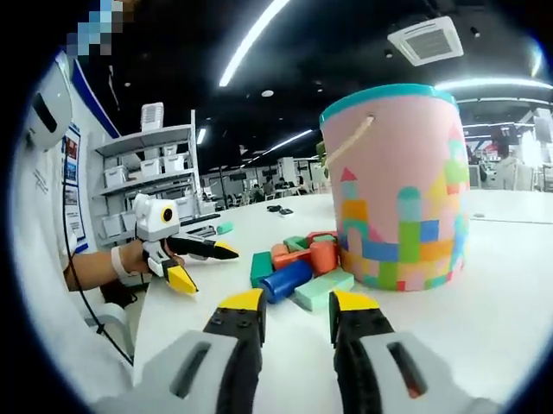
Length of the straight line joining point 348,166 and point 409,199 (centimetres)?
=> around 6.7 centimetres
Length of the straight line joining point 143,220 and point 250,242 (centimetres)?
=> around 25.0 centimetres
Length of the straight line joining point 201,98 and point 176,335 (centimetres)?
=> around 359.2 centimetres
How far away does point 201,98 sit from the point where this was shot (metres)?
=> around 2.550 metres
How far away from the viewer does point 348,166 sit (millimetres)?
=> around 168 millimetres
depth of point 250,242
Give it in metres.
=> around 0.418 metres
